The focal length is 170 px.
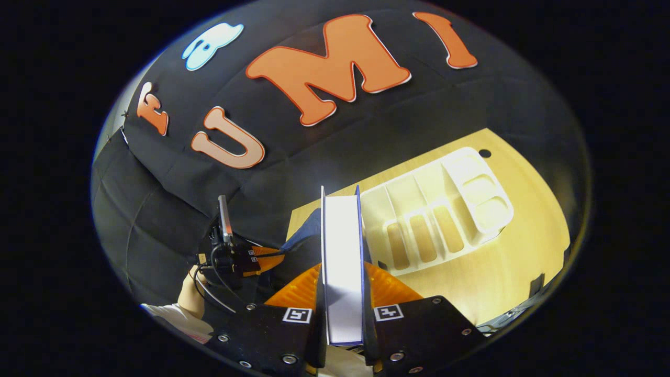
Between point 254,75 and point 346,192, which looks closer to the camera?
point 254,75

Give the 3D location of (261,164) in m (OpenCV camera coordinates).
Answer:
(-0.275, -0.120, 0.575)

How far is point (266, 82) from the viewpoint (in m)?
0.320

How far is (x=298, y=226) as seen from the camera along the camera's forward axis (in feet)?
2.513

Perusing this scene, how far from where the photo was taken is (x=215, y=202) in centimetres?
62.0

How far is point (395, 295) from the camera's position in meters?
0.079

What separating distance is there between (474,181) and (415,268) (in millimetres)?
317

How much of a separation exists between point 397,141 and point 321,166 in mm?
296

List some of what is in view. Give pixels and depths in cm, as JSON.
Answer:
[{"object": "bag", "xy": [309, 230], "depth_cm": 58.0}, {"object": "bookshelf", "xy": [445, 209], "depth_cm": 46.2}]

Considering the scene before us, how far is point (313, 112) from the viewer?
1.389 ft

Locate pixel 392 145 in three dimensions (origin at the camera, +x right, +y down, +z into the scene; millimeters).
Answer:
(199, -189, 544)

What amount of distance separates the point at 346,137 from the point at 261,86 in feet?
1.053

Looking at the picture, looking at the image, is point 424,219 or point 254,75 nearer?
point 254,75

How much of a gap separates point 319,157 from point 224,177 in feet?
1.288

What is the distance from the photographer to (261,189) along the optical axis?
66.5 centimetres

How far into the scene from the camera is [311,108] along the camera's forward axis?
409 mm

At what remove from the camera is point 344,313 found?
95 mm

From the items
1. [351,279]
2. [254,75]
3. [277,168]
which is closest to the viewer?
[351,279]
